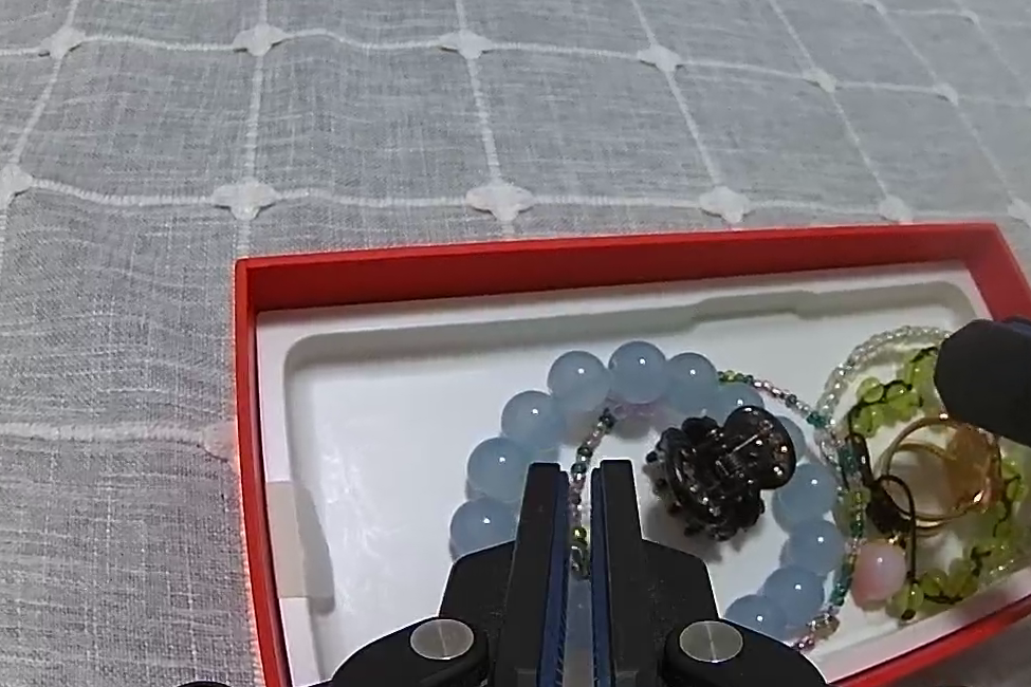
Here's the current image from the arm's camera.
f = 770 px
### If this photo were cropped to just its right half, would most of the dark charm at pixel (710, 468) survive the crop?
Yes

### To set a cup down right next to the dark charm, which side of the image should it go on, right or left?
Right

